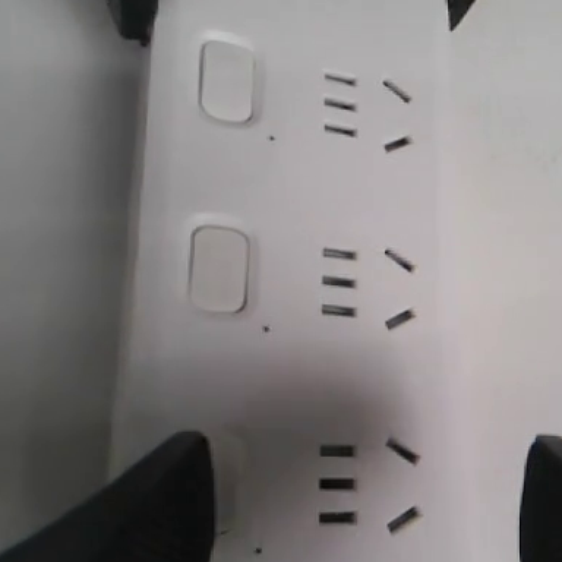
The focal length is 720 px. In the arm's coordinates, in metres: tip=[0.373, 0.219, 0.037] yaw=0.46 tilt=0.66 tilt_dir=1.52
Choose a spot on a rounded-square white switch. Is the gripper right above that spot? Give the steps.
Rounded-square white switch: at (220, 248)
Where the gripper would land: (332, 516)
Error right in the picture ≈ -0.024 m
Error up in the picture ≈ 0.050 m
Picture right, in the arm's axes = (cos(yaw), sin(yaw)) = (cos(0.46), sin(0.46)) = (0.896, 0.444)
Picture up, in the arm's axes = (-sin(yaw), cos(yaw)) = (-0.444, 0.896)
Move = error right × picture right + error up × picture up = -0.024 × (0.896, 0.444) + 0.050 × (-0.444, 0.896) = (-0.044, 0.034) m
Target = tip + move = (0.373, 0.219) + (-0.044, 0.034) = (0.329, 0.253) m
Length of the move = √((-0.044)² + 0.034²) = 0.056 m
Lined up (within 0.02 m)? 0.056 ≥ 0.02, so no
